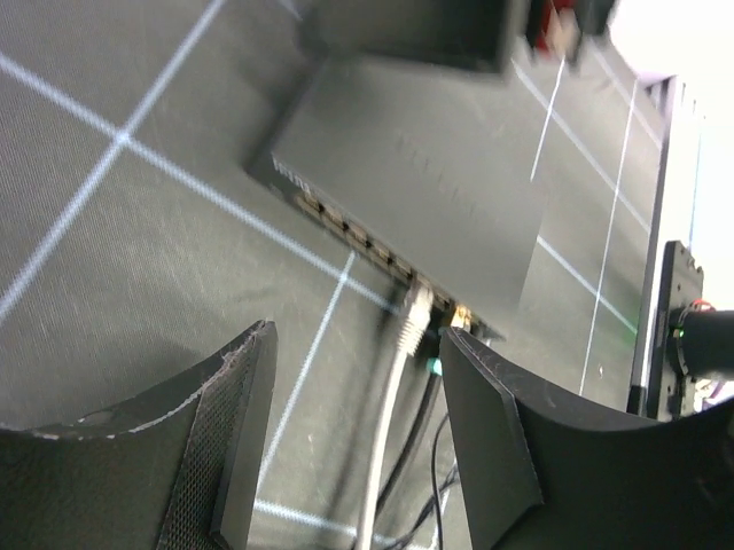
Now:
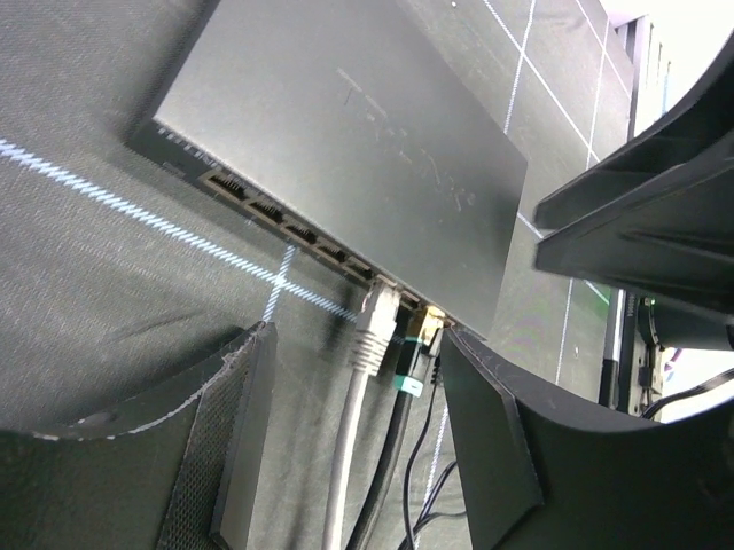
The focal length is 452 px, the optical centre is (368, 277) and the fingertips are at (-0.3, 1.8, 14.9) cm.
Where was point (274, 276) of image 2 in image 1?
[340, 273]
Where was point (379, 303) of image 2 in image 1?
[417, 299]
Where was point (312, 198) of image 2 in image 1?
[370, 214]
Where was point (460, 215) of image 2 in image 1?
[486, 236]
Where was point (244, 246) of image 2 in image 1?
[320, 249]
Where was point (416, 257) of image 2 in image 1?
[450, 265]
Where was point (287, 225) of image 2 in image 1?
[351, 232]
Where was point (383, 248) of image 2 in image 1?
[423, 255]
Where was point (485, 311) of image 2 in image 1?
[506, 315]
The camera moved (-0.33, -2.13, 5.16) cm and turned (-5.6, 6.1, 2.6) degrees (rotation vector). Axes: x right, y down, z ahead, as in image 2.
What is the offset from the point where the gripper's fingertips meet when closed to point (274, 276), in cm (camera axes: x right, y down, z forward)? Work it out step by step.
Match in image 1: (340, 273)
Lens distortion: small
Without the rotation = (340, 273) rotated by (5.6, -6.1, -2.6) degrees = (290, 231)
Disparity in y = 231 - 276 = -45 px
Pixels from centre = 231 - 277 = -46 px
Depth = (focal length · move down - pixels from centre · move ahead) / disparity = (452 · (-2.13) - (-46) · 5.16) / (-45) = (-962.76 - (-237.36)) / (-45) = -725.4 / (-45) = 16.1 cm
Right of the camera = (x - centre x) · depth / focal length = (274 - 368) · 16.1 / 452 = -3.3 cm
Down from the camera = (y - centre y) · depth / focal length = (276 - 277) · 16.1 / 452 = 0.0 cm
From the fingertips = (right, down, depth) - fingertips = (-3.3, 0.0, 16.1) - (-0.3, 1.8, 14.9) = (-3.0, -1.8, 1.2) cm
Would the fingertips close on that exact spot? no
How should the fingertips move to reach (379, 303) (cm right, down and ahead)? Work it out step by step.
Match in image 1: (417, 299)
Lens distortion: small
Without the rotation = (417, 299) rotated by (5.6, -6.1, -2.6) degrees = (369, 254)
Disparity in y = 254 - 303 = -49 px
Pixels from centre = 254 - 277 = -23 px
Depth = (focal length · move down - pixels from centre · move ahead) / disparity = (452 · (-2.13) - (-23) · 5.16) / (-49) = (-962.76 - (-118.68)) / (-49) = -844.08 / (-49) = 17.2 cm
Right of the camera = (x - centre x) · depth / focal length = (379 - 368) · 17.2 / 452 = 0.4 cm
Down from the camera = (y - centre y) · depth / focal length = (303 - 277) · 17.2 / 452 = 1.0 cm
From the fingertips = (right, down, depth) - fingertips = (0.4, 1.0, 17.2) - (-0.3, 1.8, 14.9) = (0.7, -0.8, 2.3) cm
Would the fingertips close on that exact spot? no
